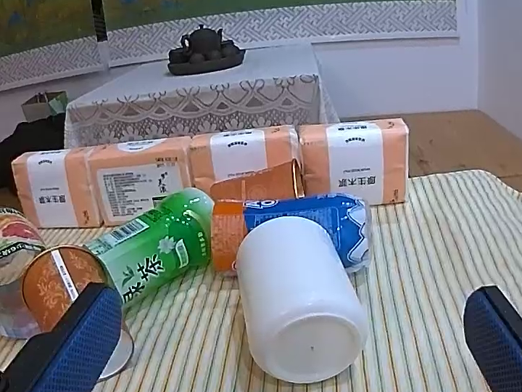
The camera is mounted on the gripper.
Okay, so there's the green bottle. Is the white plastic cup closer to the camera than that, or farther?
Closer.
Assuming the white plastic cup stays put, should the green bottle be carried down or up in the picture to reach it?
Down.
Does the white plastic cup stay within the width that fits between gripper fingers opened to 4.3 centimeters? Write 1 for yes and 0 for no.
0
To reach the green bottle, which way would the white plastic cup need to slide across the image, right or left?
Left.
